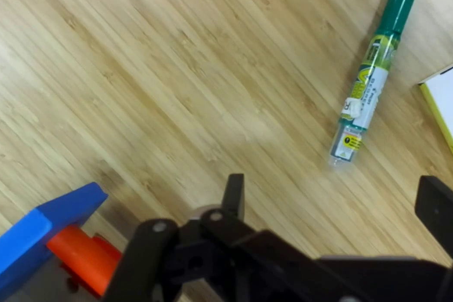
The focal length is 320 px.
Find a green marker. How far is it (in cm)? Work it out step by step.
Location: (356, 114)
Endpoints: (358, 73), (384, 82)
Size in pixels = √((384 − 358)² + (82 − 73)²) = 28 px
Physical size ≈ 2.0 cm
Depth = focal length × physical size ÷ size in pixels = 320 × 2.0 ÷ 28 = 22.9 cm
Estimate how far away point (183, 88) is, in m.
0.249
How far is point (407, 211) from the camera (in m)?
0.256
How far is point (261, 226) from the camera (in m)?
0.261
